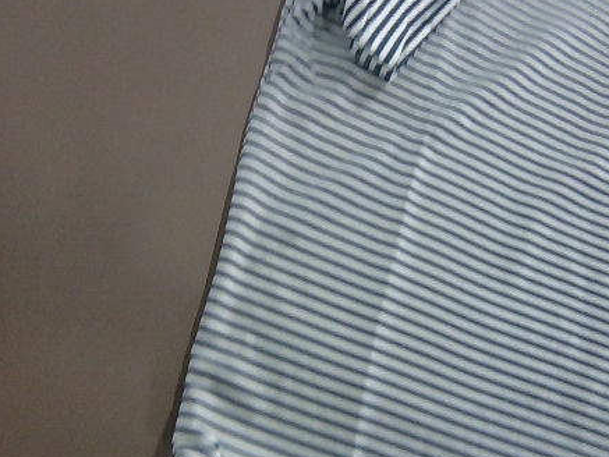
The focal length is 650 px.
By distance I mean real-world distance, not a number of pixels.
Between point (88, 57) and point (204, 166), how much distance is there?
7.2 centimetres

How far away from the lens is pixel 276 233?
310 millimetres

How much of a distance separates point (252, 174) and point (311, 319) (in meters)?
0.07

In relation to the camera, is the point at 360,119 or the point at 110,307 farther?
the point at 360,119

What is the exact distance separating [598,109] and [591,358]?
14.3 centimetres

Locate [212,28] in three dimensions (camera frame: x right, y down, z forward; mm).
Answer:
(-45, -98, 324)

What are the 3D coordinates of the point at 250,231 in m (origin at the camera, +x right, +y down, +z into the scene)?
(-0.025, 0.002, 0.308)

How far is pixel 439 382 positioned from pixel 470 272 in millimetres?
58

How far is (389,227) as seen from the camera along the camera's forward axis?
0.32 meters

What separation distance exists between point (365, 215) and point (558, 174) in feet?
0.39

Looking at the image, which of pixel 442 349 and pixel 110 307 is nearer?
pixel 110 307

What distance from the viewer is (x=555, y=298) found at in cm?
33.7

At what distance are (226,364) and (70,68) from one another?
15.2cm

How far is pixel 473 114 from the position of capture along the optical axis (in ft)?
1.14

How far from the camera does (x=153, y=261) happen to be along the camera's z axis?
0.30 meters

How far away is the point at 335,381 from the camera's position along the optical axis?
0.30m

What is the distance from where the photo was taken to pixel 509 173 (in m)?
0.34

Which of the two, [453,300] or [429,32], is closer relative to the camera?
[453,300]

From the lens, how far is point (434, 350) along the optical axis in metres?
0.32

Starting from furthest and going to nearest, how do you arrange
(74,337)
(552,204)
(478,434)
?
(552,204) > (478,434) > (74,337)

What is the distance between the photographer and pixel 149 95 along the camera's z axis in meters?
0.31

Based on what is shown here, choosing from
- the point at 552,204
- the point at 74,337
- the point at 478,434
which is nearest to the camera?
the point at 74,337

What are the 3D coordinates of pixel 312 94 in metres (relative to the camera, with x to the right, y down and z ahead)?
(0.004, -0.068, 0.330)
